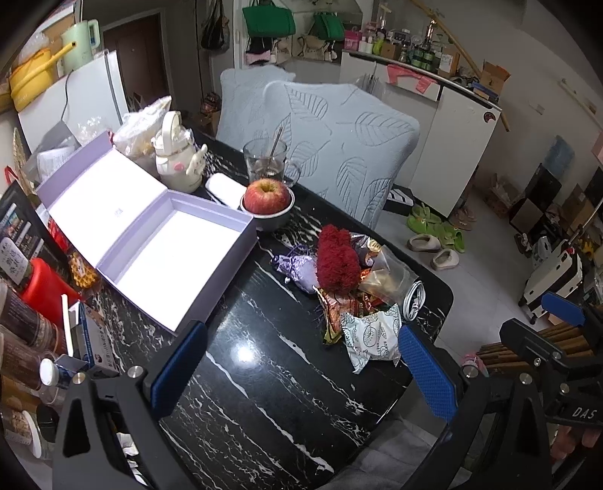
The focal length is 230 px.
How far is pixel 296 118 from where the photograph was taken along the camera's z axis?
1.844 feet

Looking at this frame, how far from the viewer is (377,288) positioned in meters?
0.32

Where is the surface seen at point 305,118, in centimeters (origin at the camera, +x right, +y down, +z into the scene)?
(1.3, -37.3, 55.5)

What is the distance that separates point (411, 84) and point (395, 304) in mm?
1417

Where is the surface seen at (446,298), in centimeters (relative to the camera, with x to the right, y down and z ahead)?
(27.1, 8.0, 36.3)

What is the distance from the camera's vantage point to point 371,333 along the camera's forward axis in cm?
26.6

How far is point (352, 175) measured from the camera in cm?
54.9

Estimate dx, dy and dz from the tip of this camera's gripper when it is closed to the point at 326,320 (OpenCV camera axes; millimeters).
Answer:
(36, 53, 171)

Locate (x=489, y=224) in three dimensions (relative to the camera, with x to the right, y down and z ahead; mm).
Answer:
(1791, -295, 1636)

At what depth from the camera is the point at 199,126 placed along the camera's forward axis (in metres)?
2.19

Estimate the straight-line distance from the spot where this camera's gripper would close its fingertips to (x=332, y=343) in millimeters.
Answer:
184

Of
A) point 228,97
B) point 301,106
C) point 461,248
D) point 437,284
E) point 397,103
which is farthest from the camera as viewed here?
point 461,248

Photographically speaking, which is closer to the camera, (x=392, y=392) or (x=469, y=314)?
(x=392, y=392)

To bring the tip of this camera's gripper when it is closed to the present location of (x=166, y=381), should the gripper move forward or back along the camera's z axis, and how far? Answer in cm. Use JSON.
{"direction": "back", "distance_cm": 6.6}

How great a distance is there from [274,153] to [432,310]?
1.423 feet

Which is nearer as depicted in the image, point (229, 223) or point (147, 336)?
point (147, 336)

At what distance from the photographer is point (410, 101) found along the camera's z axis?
3.780ft

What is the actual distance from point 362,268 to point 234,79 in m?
0.99

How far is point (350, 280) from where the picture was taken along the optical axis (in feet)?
0.93

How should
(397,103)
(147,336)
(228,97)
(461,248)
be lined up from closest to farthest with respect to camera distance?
(147,336), (228,97), (397,103), (461,248)

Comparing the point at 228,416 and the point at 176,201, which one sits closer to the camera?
the point at 228,416

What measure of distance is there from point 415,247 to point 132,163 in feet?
4.83

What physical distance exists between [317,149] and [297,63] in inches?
80.73

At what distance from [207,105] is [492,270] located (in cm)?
314.2

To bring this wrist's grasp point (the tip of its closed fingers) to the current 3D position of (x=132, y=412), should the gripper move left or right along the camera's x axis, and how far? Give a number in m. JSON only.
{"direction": "left", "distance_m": 0.050}

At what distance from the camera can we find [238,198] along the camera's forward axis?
444 millimetres

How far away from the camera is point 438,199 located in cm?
148.9
